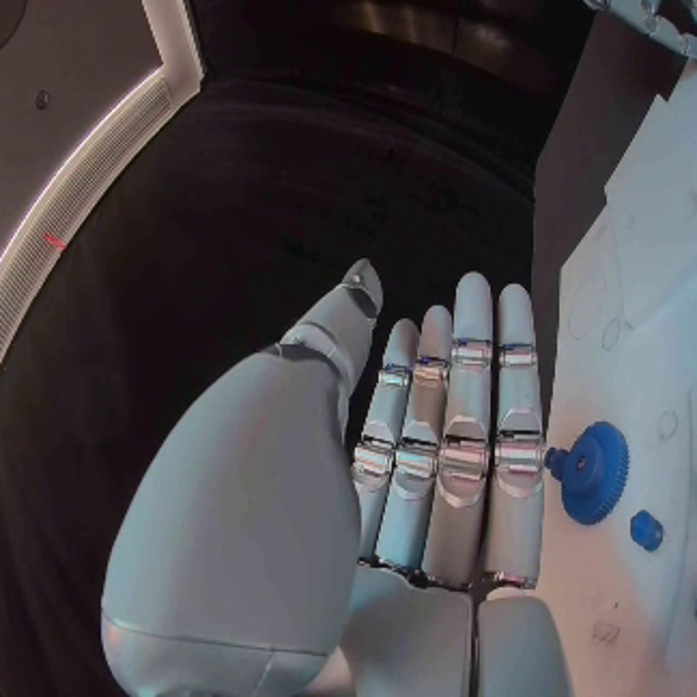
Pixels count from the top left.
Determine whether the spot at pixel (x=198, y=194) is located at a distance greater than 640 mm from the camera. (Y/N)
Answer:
Y
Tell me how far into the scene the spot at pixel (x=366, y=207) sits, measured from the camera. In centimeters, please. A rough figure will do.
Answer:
83 cm
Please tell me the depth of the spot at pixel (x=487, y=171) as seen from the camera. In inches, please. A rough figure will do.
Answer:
36 in
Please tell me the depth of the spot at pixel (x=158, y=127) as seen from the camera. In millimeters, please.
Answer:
1233 mm
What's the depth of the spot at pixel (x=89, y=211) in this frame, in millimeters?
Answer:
964 mm
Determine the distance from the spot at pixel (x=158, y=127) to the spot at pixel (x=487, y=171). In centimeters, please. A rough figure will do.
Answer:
160 cm
